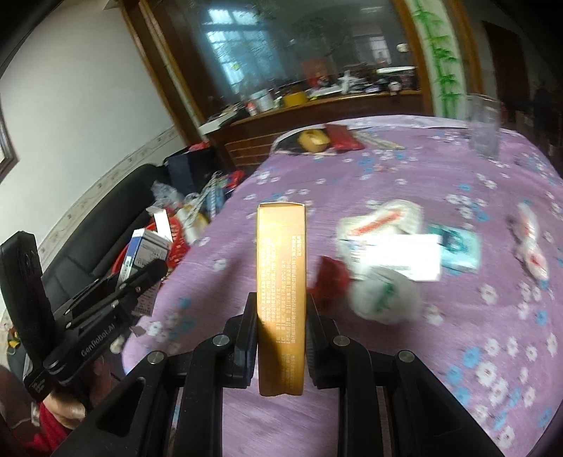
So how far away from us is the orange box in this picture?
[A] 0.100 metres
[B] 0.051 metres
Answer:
[A]
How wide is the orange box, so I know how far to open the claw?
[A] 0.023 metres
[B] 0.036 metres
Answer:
[A]
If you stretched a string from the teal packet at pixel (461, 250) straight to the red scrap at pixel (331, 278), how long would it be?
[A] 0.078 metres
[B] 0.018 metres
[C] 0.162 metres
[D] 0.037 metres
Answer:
[C]
